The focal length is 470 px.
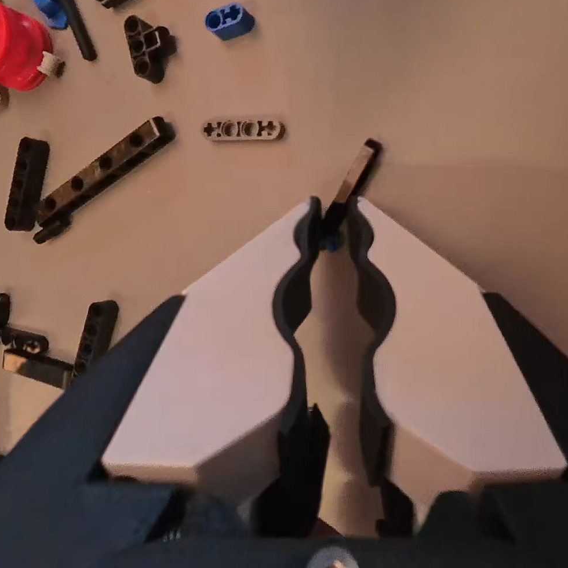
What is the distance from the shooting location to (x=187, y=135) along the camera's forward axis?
17.5cm

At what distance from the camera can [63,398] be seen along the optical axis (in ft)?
0.26

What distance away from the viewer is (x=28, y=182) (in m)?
0.20

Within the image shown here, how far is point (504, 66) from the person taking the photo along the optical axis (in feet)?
0.41

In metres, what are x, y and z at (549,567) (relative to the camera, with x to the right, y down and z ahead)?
(0.029, 0.030, 0.049)

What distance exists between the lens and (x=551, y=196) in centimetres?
12.4

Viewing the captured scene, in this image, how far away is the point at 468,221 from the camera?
135mm

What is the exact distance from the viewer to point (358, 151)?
148 millimetres

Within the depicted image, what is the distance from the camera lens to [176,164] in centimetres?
17.8

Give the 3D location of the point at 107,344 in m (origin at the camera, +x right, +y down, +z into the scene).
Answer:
(-0.067, 0.022, 0.198)

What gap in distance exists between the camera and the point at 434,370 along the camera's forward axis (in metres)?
0.08

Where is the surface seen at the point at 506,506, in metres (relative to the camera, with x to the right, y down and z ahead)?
(0.029, 0.028, 0.058)
